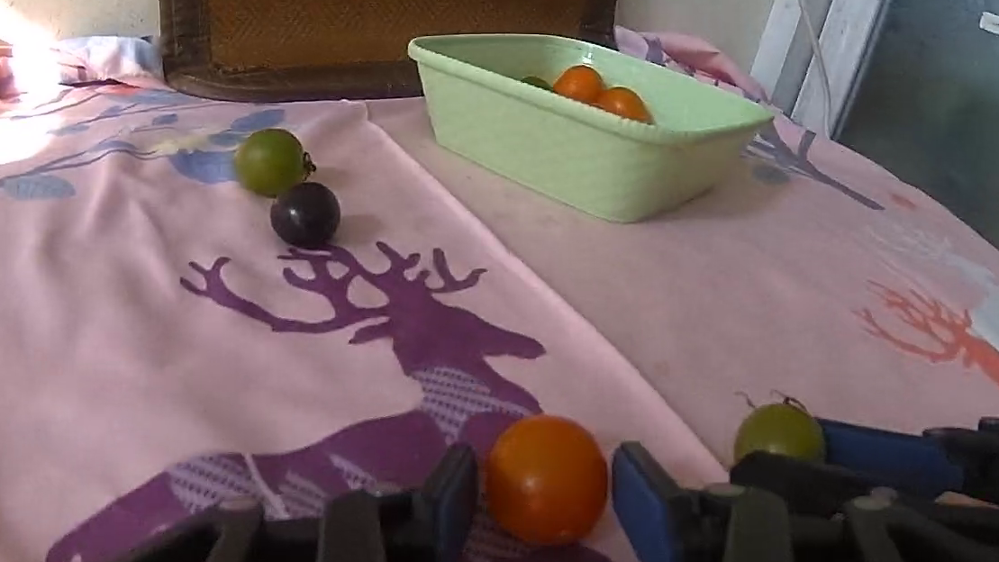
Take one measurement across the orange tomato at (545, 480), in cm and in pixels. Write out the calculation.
Real span ≈ 2.9 cm
Endpoints: (545, 415), (545, 544)
Span in the image = 544 − 415 = 129 px
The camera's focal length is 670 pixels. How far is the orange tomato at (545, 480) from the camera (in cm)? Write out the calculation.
Depth = focal length × real span ÷ span in the image = 670 × 2.9 ÷ 129 = 15.1 cm
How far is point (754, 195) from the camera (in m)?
0.404
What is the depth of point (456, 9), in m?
0.497
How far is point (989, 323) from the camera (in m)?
0.342
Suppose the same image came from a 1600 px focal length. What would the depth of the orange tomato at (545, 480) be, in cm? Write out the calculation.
Depth = focal length × real span ÷ span in the image = 1600 × 2.9 ÷ 129 = 36.0 cm
